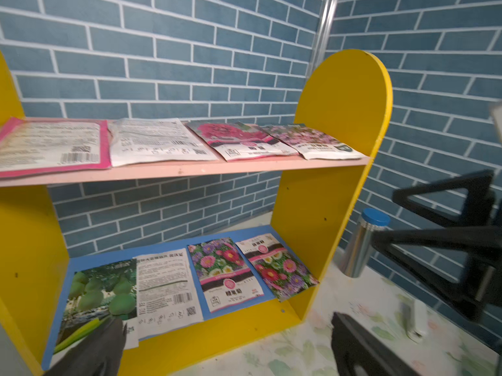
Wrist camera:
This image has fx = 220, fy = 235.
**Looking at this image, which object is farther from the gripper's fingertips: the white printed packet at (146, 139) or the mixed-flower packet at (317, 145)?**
the mixed-flower packet

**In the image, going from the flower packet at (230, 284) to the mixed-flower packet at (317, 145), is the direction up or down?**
up

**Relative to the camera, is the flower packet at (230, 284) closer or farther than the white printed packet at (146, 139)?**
farther

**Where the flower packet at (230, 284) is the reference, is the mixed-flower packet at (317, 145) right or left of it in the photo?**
right

